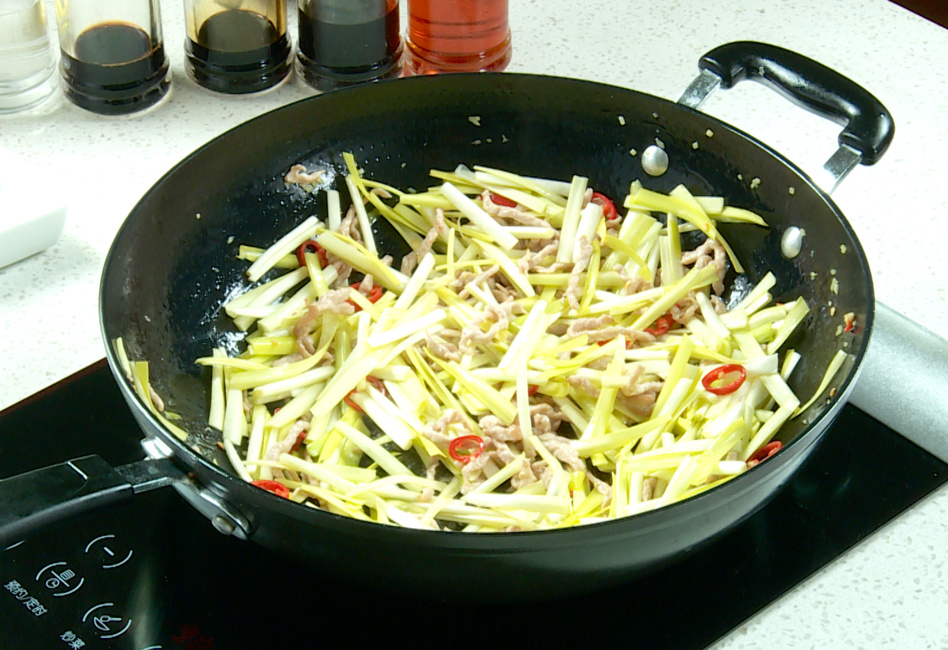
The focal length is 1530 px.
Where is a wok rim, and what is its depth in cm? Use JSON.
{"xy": [502, 544], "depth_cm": 52.7}
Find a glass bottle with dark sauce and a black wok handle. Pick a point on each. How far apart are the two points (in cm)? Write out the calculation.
Glass bottle with dark sauce: pixel (115, 68), depth ~ 80.6 cm
Black wok handle: pixel (808, 90), depth ~ 70.5 cm
Offset across the image ~ 34.5 cm
Depth offset = 80.6 - 70.5 = 10.1 cm
Distance = sqrt(offset across the image**2 + depth offset**2) = sqrt(34.5**2 + 10.1**2) = 35.9 cm
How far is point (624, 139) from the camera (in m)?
0.753
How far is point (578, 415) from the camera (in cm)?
67.9
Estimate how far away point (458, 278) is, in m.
0.739
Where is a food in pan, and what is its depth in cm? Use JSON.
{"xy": [500, 353], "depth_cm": 70.4}
